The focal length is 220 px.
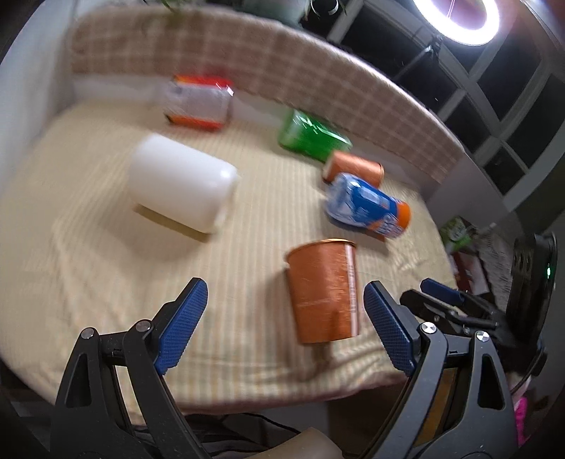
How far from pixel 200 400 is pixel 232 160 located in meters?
0.30

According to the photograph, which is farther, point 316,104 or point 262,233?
point 316,104

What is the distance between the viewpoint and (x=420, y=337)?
6.3 centimetres

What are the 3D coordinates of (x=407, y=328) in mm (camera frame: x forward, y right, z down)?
(68, 49, 40)

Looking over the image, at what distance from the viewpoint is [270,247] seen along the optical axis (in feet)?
0.81

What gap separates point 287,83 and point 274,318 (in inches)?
13.48

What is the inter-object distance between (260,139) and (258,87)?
0.311 feet

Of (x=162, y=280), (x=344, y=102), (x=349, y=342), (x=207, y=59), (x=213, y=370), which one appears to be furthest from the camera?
(x=344, y=102)

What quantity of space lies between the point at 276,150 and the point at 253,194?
0.385 ft

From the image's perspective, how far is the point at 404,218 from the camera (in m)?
0.28

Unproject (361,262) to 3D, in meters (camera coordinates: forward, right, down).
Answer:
(0.294, 0.112, 0.053)

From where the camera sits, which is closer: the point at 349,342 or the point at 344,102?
the point at 349,342

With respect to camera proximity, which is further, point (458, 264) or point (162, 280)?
point (458, 264)

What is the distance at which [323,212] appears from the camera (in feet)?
1.04

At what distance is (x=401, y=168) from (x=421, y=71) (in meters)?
0.96

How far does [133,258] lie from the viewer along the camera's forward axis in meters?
0.17

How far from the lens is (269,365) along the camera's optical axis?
6.66 inches

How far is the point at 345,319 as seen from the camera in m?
0.16

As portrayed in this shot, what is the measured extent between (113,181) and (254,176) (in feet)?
0.64

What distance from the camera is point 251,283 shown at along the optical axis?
0.21m

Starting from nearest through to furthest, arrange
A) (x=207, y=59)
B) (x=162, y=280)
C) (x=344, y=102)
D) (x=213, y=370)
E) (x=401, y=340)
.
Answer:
(x=401, y=340), (x=213, y=370), (x=162, y=280), (x=207, y=59), (x=344, y=102)

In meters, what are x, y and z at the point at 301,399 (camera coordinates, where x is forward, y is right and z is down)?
(0.149, 0.017, 0.156)

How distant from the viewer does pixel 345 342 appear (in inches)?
7.99
